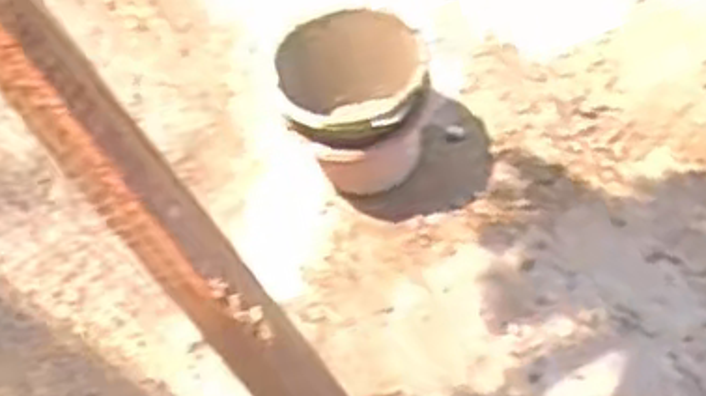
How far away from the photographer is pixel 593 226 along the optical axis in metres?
1.72

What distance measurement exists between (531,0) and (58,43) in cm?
127.3

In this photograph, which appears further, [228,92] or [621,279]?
[228,92]

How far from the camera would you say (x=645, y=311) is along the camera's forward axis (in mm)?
1619

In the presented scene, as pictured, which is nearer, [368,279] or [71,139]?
[71,139]

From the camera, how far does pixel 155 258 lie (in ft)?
3.01

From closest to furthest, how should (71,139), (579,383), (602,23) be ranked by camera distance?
(71,139) → (579,383) → (602,23)

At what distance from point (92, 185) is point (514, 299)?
892 mm

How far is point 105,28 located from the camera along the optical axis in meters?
2.03

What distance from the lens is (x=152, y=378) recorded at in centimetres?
165.4

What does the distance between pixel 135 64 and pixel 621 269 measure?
0.86 metres

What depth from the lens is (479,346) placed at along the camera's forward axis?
5.281 ft

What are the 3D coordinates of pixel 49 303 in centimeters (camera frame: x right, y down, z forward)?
(-44.9, 15.6, 176.7)

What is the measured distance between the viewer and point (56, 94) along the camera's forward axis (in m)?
0.83

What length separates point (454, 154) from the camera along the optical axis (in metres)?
1.82

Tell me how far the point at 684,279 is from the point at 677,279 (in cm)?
1.0

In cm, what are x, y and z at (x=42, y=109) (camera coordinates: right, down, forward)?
(-22.1, -6.3, 85.0)

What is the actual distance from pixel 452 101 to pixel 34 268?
0.69 meters

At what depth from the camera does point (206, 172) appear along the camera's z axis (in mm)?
1790

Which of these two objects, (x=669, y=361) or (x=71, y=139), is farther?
(x=669, y=361)

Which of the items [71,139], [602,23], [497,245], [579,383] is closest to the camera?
[71,139]

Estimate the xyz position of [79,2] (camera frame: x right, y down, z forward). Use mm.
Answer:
(-473, -337, 2071)

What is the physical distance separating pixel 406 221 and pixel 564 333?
295 mm
